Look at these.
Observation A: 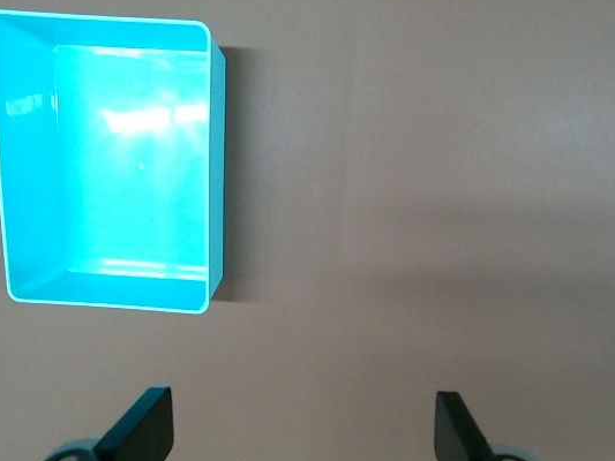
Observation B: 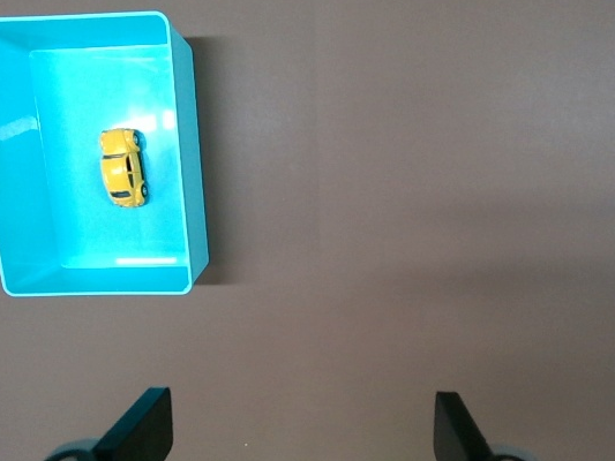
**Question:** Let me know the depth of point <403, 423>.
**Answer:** That's 66.6 cm.

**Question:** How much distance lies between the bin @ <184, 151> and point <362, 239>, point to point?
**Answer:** Somewhere around 26.0 cm.

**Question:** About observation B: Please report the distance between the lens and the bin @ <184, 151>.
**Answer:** Its depth is about 55.1 cm.

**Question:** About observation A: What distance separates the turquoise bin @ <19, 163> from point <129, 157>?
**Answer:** Around 12.3 cm, point to point.

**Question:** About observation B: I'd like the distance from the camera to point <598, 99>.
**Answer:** The camera is 56.5 cm from point <598, 99>.

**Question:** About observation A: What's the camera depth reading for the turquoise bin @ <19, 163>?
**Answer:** Roughly 55.1 cm.

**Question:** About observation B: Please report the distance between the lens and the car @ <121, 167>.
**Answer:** Its depth is about 60.0 cm.

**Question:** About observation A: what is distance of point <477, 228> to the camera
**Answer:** Its depth is about 58.8 cm.

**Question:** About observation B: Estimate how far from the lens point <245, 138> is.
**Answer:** The depth is 61.5 cm.

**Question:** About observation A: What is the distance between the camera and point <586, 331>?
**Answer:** Roughly 60.0 cm from the viewpoint.

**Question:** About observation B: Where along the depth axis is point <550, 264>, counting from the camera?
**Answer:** That's 60.6 cm.

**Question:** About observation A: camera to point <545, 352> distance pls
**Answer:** I'd say 60.9 cm.

